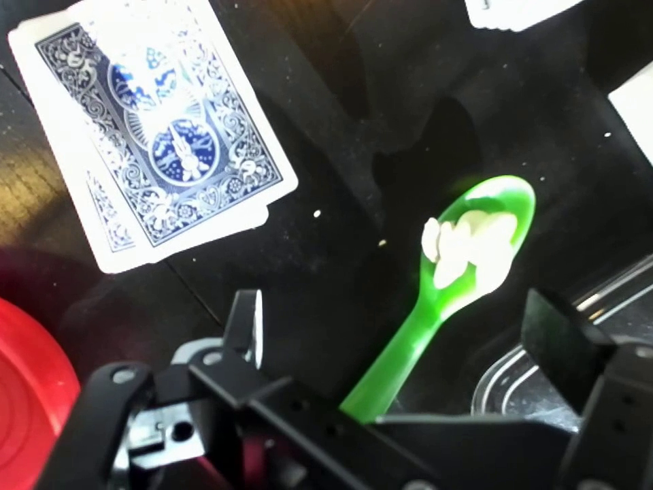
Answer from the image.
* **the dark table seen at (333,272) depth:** 19.3cm.
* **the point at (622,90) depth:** 19.1cm.
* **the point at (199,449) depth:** 11.4cm.
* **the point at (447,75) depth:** 18.5cm.
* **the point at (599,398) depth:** 9.4cm.
